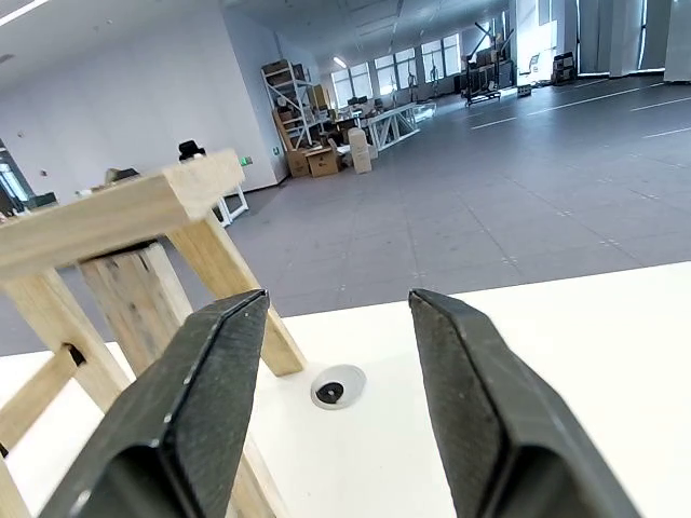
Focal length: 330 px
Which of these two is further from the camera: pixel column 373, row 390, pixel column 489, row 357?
Pixel column 373, row 390.
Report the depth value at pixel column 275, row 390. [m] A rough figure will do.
0.38 meters.
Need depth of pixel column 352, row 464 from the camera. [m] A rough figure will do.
0.28 meters.
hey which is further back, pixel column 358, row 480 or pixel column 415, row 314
Pixel column 358, row 480.
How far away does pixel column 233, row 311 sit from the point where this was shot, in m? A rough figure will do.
0.08 meters.
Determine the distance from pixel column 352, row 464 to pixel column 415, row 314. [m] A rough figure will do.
0.24 meters.
